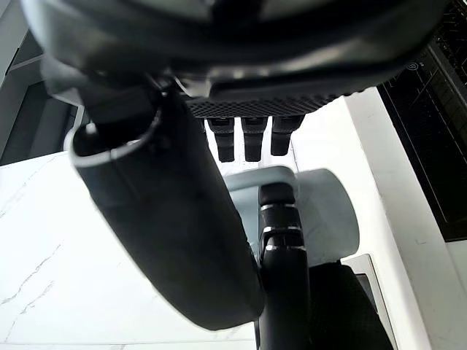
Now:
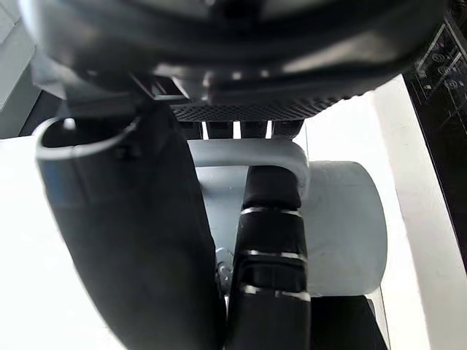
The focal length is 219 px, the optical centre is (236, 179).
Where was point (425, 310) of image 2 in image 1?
[408, 273]
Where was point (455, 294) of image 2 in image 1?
[434, 255]
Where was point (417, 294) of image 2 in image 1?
[400, 260]
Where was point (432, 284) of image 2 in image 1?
[412, 249]
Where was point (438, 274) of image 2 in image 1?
[417, 239]
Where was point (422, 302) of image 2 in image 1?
[405, 266]
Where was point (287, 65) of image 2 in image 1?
on the gripper
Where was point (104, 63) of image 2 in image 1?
on the gripper
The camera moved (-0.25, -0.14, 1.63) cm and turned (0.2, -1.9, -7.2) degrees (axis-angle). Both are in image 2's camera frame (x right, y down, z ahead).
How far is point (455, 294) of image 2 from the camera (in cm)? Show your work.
Same point in image 1: (434, 255)
Lens distortion: too large to triangulate
Estimated depth ≈ 16.3 cm
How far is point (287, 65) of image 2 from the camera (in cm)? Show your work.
Same point in image 1: it moves with the camera, so can't triangulate
Estimated depth ≈ 5.1 cm
